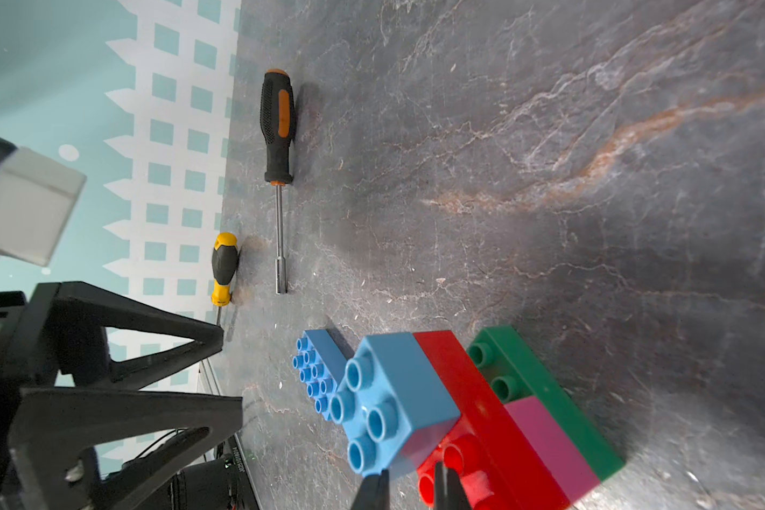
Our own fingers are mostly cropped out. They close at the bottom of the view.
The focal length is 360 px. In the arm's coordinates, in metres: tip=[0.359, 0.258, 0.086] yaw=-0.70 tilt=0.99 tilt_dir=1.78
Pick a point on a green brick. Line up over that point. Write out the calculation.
Green brick: at (500, 352)
Where the gripper would land: (564, 449)
Error right in the picture ≈ -0.015 m
Error up in the picture ≈ 0.035 m
Picture right, in the arm's axes = (cos(yaw), sin(yaw)) = (cos(-0.70), sin(-0.70)) = (0.765, -0.644)
Picture up, in the arm's axes = (-sin(yaw), cos(yaw)) = (0.644, 0.765)
Move = error right × picture right + error up × picture up = -0.015 × (0.765, -0.644) + 0.035 × (0.644, 0.765) = (0.011, 0.036) m
New position = tip + move = (0.359, 0.258) + (0.011, 0.036) = (0.370, 0.294) m
Length of the move = √(0.011² + 0.036²) = 0.038 m
Already lined up (within 0.02 m)? 0.038 ≥ 0.02, so no
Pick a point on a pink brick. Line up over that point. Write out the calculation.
Pink brick: at (550, 441)
Where the gripper would land: (564, 449)
Error right in the picture ≈ 0.010 m, after correcting for the viewing angle (in raw pixels, the point is left of the landing spot)
Error up in the picture ≈ 0.010 m
Picture right, in the arm's axes = (cos(yaw), sin(yaw)) = (cos(-0.70), sin(-0.70)) = (0.765, -0.644)
Picture up, in the arm's axes = (-sin(yaw), cos(yaw)) = (0.644, 0.765)
Move = error right × picture right + error up × picture up = 0.010 × (0.765, -0.644) + 0.010 × (0.644, 0.765) = (0.014, 0.001) m
New position = tip + move = (0.359, 0.258) + (0.014, 0.001) = (0.373, 0.259) m
Length of the move = √(0.014² + 0.001²) = 0.014 m
Already lined up (within 0.02 m)? 0.014 < 0.02, so yes
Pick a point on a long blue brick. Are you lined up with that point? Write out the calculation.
Long blue brick: at (392, 406)
Where the gripper would land: (564, 449)
Error right in the picture ≈ -0.010 m
Error up in the picture ≈ 0.023 m
Picture right, in the arm's axes = (cos(yaw), sin(yaw)) = (cos(-0.70), sin(-0.70)) = (0.765, -0.644)
Picture up, in the arm's axes = (-sin(yaw), cos(yaw)) = (0.644, 0.765)
Move = error right × picture right + error up × picture up = -0.010 × (0.765, -0.644) + 0.023 × (0.644, 0.765) = (0.007, 0.024) m
New position = tip + move = (0.359, 0.258) + (0.007, 0.024) = (0.366, 0.282) m
Length of the move = √(0.007² + 0.024²) = 0.025 m
Lined up (within 0.02 m)? 0.025 ≥ 0.02, so no
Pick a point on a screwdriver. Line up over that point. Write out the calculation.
Screwdriver: at (278, 94)
Where the gripper would land: (564, 449)
Error right in the picture ≈ -0.247 m
Error up in the picture ≈ 0.243 m
Picture right, in the arm's axes = (cos(yaw), sin(yaw)) = (cos(-0.70), sin(-0.70)) = (0.765, -0.644)
Picture up, in the arm's axes = (-sin(yaw), cos(yaw)) = (0.644, 0.765)
Move = error right × picture right + error up × picture up = -0.247 × (0.765, -0.644) + 0.243 × (0.644, 0.765) = (-0.032, 0.345) m
New position = tip + move = (0.359, 0.258) + (-0.032, 0.345) = (0.327, 0.603) m
Length of the move = √((-0.032)² + 0.345²) = 0.346 m
Already lined up (within 0.02 m)? 0.346 ≥ 0.02, so no
